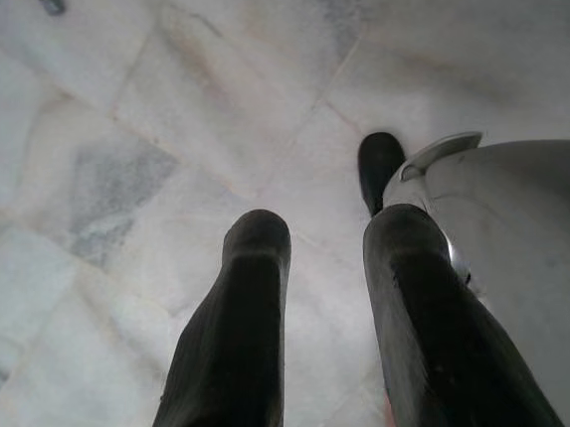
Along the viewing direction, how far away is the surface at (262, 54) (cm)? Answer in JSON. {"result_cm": 58.4}
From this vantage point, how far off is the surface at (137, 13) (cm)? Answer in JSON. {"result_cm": 60.2}
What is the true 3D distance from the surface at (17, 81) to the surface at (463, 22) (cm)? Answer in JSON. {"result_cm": 65.8}
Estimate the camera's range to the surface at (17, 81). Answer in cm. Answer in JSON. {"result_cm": 65.2}
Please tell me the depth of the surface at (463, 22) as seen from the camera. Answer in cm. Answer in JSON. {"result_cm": 53.7}
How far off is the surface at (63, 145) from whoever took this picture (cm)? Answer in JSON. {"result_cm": 66.0}
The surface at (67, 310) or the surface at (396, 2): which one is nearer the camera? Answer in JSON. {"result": "surface at (396, 2)"}
